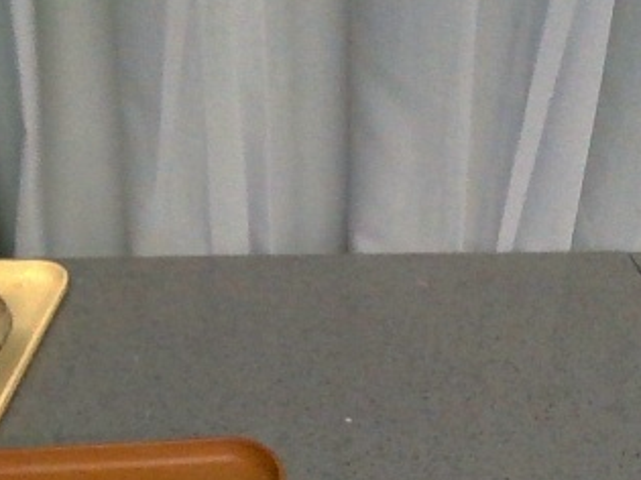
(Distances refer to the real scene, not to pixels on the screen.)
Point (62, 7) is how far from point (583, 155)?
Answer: 403 millimetres.
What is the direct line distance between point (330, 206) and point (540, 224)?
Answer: 172 millimetres.
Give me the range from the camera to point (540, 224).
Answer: 675 millimetres.
